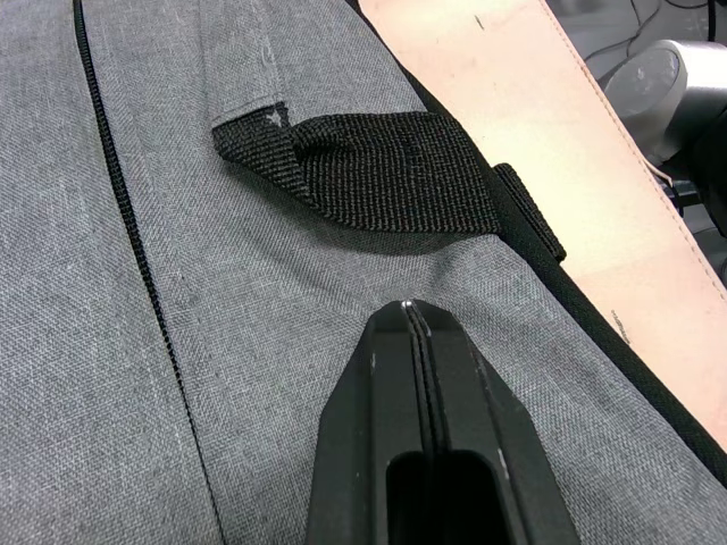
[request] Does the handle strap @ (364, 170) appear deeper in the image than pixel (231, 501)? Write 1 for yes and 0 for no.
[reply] 1
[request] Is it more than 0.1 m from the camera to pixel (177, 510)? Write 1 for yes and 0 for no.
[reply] 0
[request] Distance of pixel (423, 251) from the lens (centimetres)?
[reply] 10.9 cm.
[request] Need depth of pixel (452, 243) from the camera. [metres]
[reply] 0.110 m.
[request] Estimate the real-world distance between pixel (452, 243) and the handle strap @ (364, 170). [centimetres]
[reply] 2.8 cm.
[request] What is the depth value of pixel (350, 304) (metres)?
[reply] 0.101 m.
